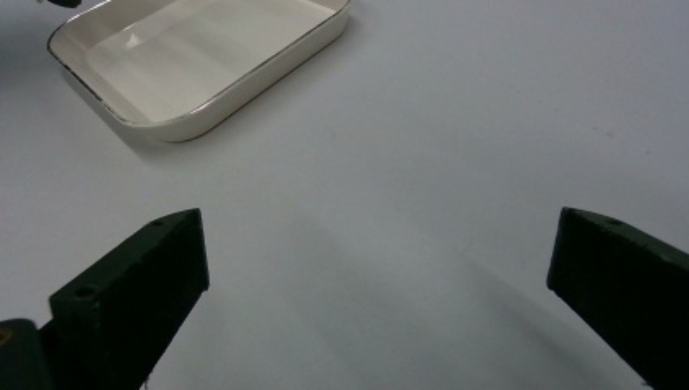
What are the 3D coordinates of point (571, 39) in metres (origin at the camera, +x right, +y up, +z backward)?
(0.121, 0.082, -0.186)

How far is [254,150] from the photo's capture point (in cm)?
16.6

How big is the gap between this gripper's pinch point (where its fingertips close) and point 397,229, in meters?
0.02

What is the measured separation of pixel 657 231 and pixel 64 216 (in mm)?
235

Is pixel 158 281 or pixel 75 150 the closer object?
pixel 158 281

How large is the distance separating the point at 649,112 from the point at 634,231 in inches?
4.60

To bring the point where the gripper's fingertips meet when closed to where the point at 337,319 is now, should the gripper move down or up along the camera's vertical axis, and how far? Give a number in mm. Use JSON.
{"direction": "down", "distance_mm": 35}

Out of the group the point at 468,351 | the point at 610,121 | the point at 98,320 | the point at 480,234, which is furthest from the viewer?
the point at 610,121

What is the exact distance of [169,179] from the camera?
16.1cm

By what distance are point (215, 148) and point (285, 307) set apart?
0.09 metres

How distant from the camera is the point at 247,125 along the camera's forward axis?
0.578 ft

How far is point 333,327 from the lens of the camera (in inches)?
4.53

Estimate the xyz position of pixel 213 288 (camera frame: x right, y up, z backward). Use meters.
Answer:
(-0.047, -0.034, -0.128)

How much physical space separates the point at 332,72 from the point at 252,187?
82 millimetres

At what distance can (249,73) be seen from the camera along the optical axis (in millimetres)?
169

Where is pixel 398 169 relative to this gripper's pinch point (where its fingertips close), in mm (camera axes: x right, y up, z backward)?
(14, 17, -37)

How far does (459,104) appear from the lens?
0.548 ft

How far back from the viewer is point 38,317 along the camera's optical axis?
124 millimetres

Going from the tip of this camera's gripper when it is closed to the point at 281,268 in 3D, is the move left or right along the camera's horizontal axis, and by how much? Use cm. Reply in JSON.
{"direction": "left", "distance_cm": 3.1}

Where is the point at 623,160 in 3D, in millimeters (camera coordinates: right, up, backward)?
(112, 14, -140)

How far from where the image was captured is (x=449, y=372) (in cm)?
10.4

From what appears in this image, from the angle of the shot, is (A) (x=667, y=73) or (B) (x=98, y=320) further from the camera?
(A) (x=667, y=73)

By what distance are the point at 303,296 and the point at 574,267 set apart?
0.266ft

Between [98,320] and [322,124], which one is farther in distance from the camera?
[322,124]

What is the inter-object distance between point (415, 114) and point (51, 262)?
0.551 feet

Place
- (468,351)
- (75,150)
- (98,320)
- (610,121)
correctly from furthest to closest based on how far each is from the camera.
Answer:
(75,150)
(610,121)
(468,351)
(98,320)

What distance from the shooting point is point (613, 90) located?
162mm
